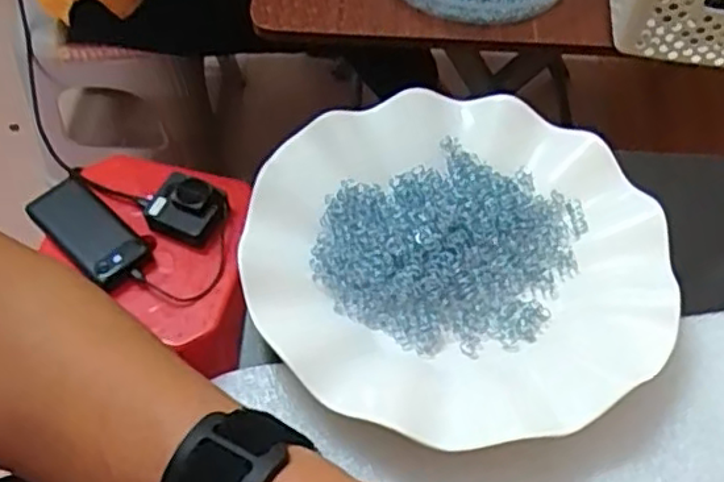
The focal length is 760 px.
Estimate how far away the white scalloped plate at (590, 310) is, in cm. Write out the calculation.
Edge pixels: (238, 270), (673, 270)
Physical size: about 19.2 cm
Size in pixels = 673 - 238 = 435 px
Distance from the camera = focal length * physical size / size in pixels = 760 * 19.2 / 435 = 33.5 cm
